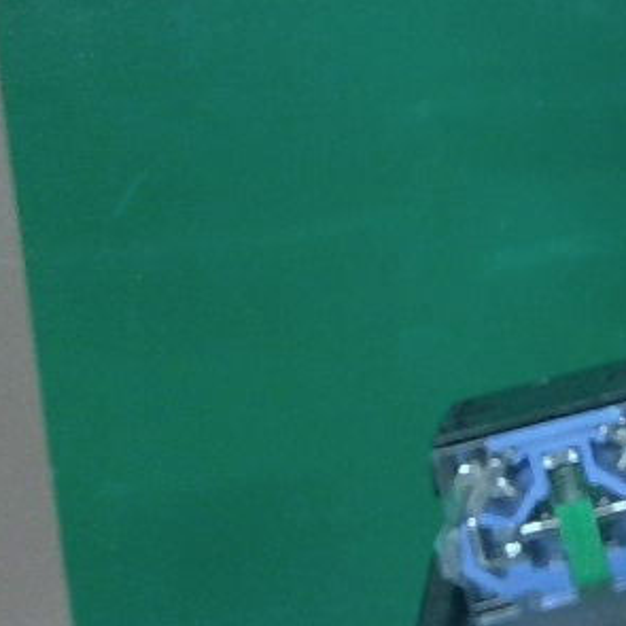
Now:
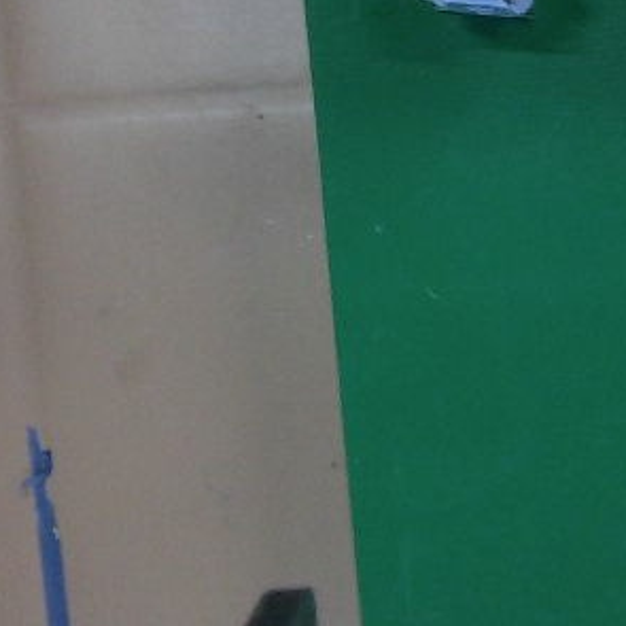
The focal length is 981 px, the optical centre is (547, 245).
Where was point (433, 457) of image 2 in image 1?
[180, 325]
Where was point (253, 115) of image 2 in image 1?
out of view
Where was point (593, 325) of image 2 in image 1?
[434, 109]
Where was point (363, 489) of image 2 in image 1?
[64, 380]
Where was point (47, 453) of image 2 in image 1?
out of view
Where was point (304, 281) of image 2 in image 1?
out of view
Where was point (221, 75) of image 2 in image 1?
out of view
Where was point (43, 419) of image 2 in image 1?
out of view
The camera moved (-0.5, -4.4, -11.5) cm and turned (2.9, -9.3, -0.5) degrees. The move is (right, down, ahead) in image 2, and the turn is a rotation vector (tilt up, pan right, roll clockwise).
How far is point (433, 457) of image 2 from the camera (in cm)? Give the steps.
Match in image 1: (180, 325)
Lens distortion: small
Corrected for the turn = (180, 325) rotated by (-2.9, 9.3, 0.5) degrees = (350, 368)
Parallax in y = 368 - 457 = -89 px
Pixels from centre = 368 - 245 = 123 px
Depth = (focal length * move down - pixels from centre * move ahead) / parallax = (981 * (-4.4) - 123 * (-11.5)) / (-89) = (-4316.4 - (-1414.5)) / (-89) = -2901.9 / (-89) = 32.6 cm
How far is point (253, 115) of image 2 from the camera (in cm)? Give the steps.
Match in image 1: out of view, so can't triangulate
Estimated depth ~ 40.1 cm
